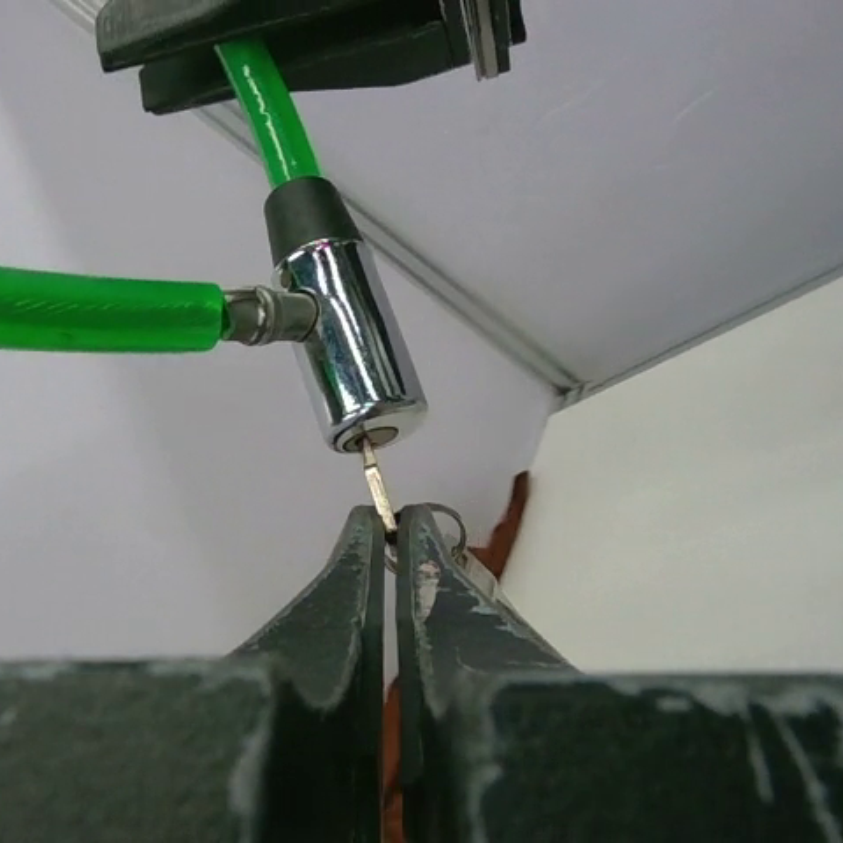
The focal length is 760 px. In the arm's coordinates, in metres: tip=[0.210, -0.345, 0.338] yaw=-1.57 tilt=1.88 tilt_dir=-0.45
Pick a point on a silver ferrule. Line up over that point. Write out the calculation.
Silver ferrule: pixel (366, 394)
Where the gripper would land: right of the image
Error right in the image: about 0.017 m (measured parallel to the ground, though from here the point appears left of the landing spot)
Error up in the image: about 0.002 m
Image right, in the arm's axes = (cos(yaw), sin(yaw)) = (cos(-1.57), sin(-1.57)) = (0.001, -1.000)
Image up, in the arm's axes = (-sin(yaw), cos(yaw)) = (1.000, 0.001)
Move = error right * image right + error up * image up = 0.017 * (0.001, -1.000) + 0.002 * (1.000, 0.001) = (0.002, -0.017) m
Target = tip + move = (0.210, -0.345) + (0.002, -0.017) = (0.212, -0.362) m
Distance to move = sqrt(0.002^2 + (-0.017)^2) = 0.017 m
Lined up already (within 0.02 m)? 0.017 < 0.02, so yes
